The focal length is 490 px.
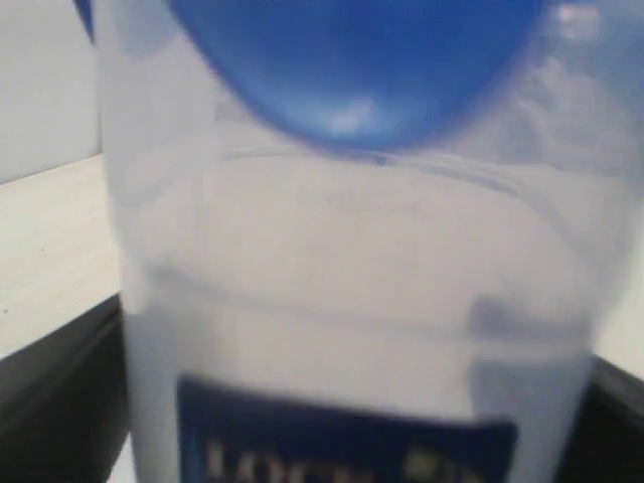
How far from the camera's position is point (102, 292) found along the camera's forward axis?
0.299 meters

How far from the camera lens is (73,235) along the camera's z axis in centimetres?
36.8

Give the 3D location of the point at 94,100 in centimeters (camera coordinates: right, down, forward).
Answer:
(-24.9, -13.1, 55.2)

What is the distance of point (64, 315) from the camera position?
0.899 ft

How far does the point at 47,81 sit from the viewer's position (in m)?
0.491

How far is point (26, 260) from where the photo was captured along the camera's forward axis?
32.9 cm

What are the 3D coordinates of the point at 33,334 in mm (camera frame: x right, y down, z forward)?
(-146, 59, 256)

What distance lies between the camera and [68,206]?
41.9cm

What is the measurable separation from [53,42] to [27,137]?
98 mm

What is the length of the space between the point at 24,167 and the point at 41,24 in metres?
0.137

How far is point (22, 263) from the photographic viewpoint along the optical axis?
324mm

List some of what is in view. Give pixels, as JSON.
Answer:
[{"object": "dark blue label", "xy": [342, 447]}]

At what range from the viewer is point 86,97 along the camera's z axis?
1.773ft

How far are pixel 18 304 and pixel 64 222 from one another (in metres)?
0.119
